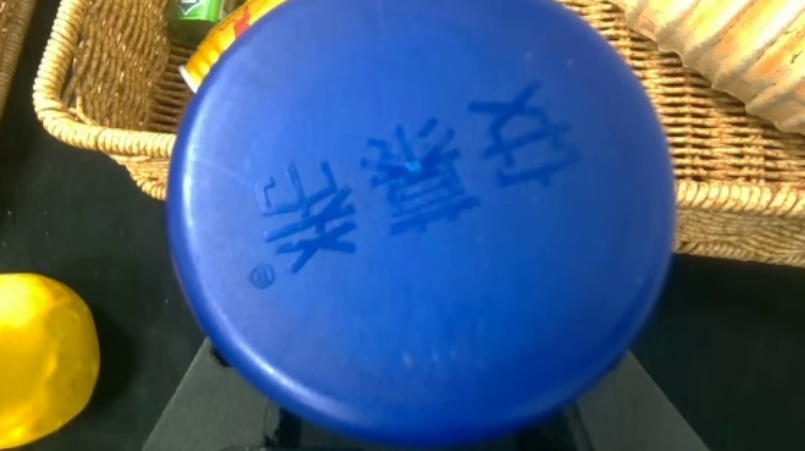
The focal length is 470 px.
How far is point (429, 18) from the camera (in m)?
0.065
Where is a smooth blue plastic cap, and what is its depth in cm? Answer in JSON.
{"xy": [420, 177], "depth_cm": 6.0}
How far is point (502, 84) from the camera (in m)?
0.063
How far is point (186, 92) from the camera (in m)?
0.247
